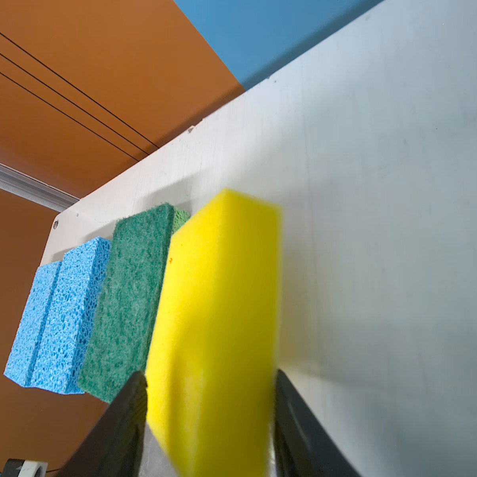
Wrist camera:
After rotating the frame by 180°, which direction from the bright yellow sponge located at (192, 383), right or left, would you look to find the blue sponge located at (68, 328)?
right

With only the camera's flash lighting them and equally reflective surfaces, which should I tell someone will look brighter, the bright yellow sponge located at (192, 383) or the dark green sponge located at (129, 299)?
the bright yellow sponge

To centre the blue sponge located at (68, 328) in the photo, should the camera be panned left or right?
left

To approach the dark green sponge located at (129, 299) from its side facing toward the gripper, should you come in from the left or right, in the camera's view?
right

